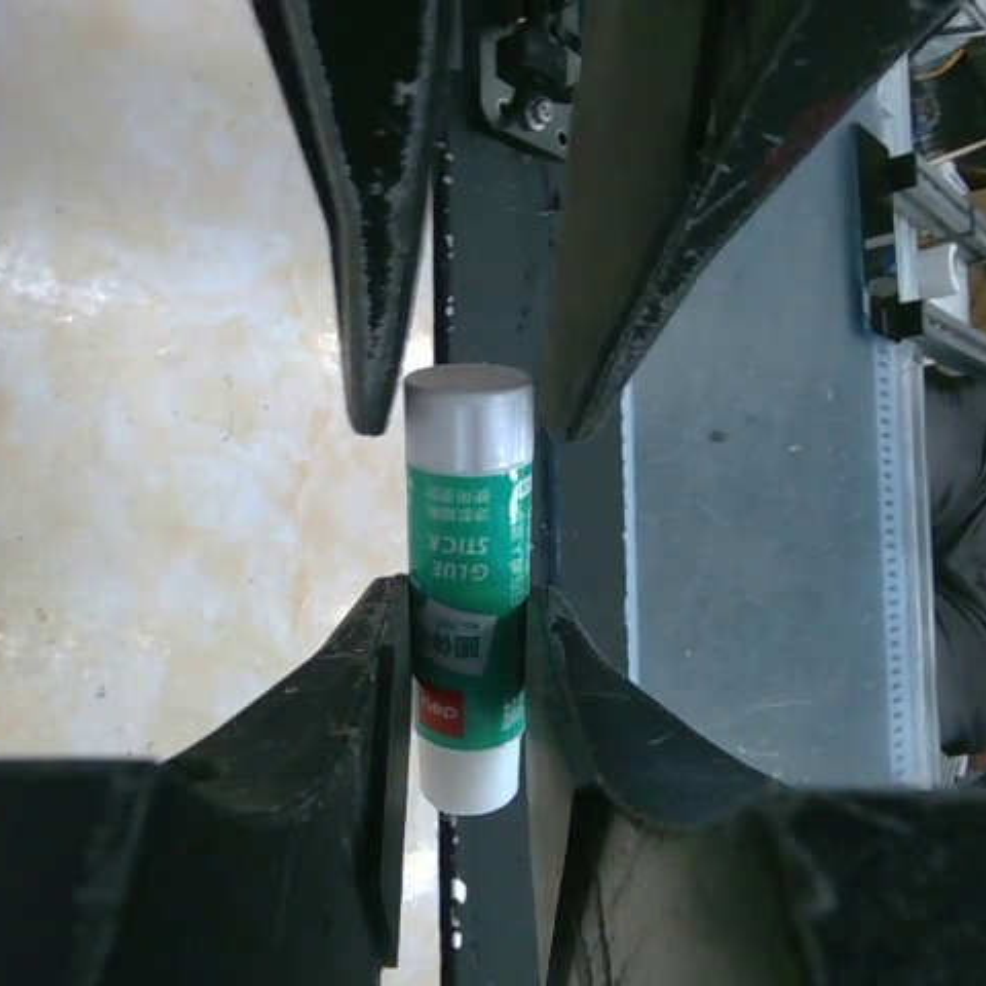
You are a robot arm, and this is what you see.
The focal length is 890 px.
### the glue stick at pixel (465, 399) how wide
Approximately 1.8 cm.

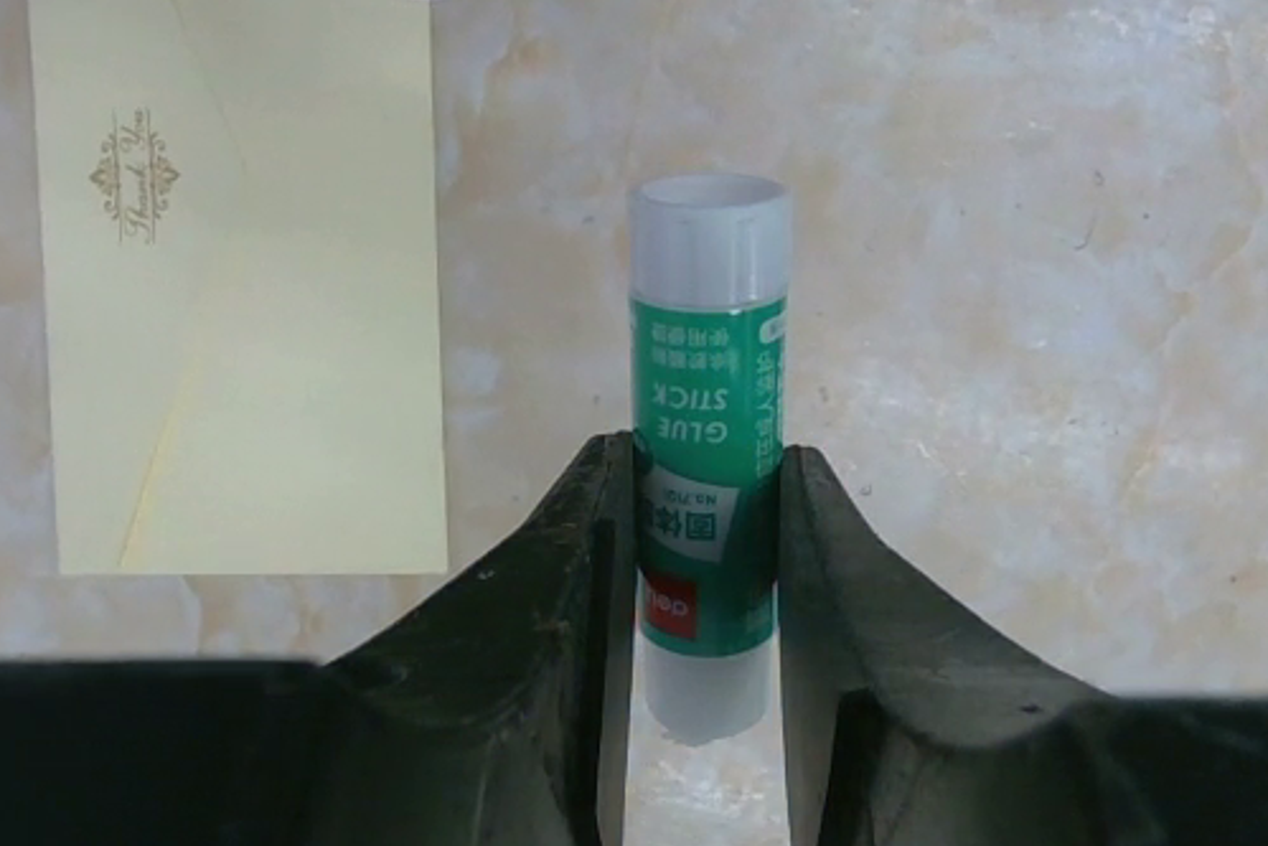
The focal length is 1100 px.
### the green-labelled glue stick at pixel (712, 219) how wide
Approximately 1.7 cm.

